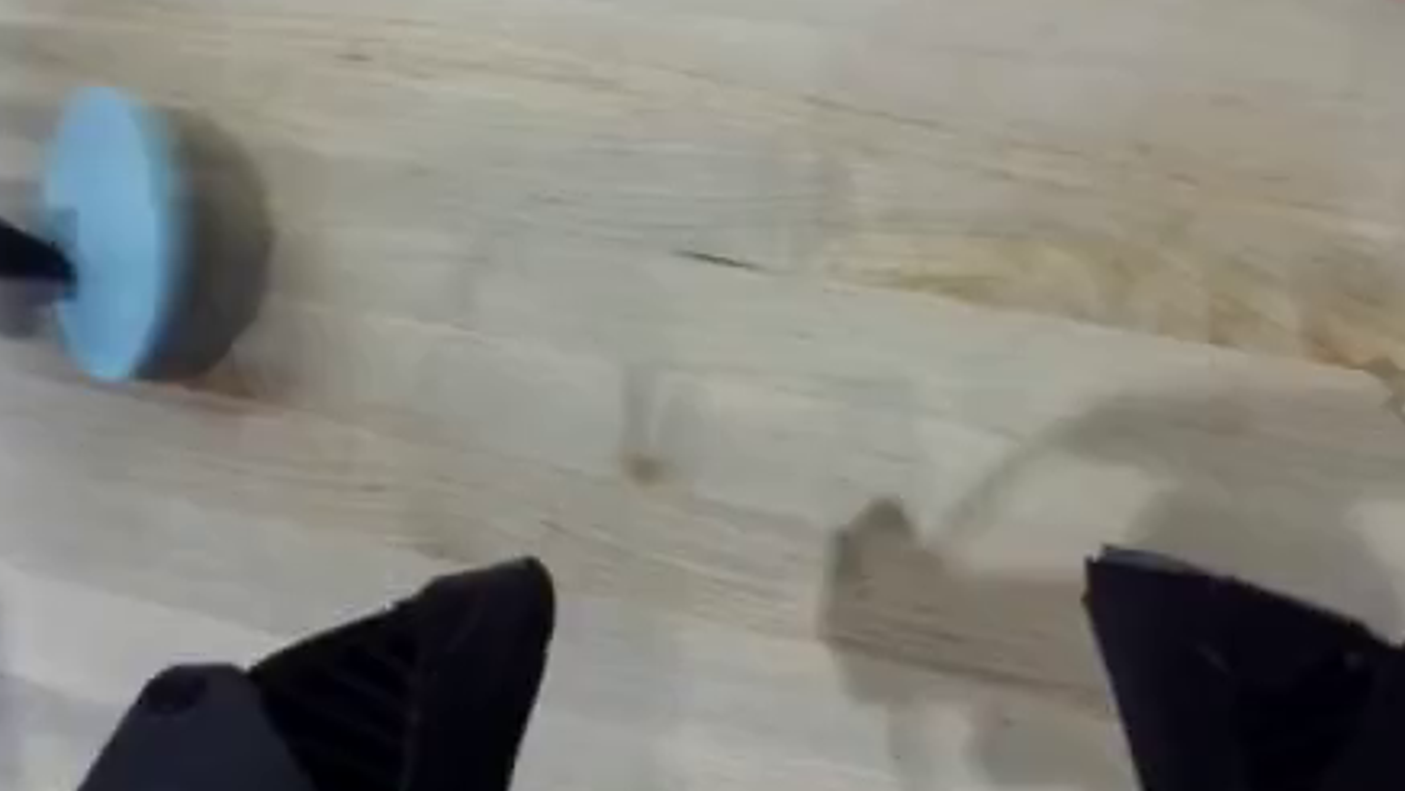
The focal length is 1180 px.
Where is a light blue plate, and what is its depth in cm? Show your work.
Location: (114, 204)
Opposite edges: (102, 87), (132, 378)
Apparent size = sqrt((132 - 102)**2 + (378 - 87)**2) = 293 px
Real size ~ 11.6 cm
Depth = focal length * real size / apparent size = 1180 * 11.6 / 293 = 46.7 cm
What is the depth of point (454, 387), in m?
0.468
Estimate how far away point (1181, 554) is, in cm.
41.8
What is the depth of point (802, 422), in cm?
44.3
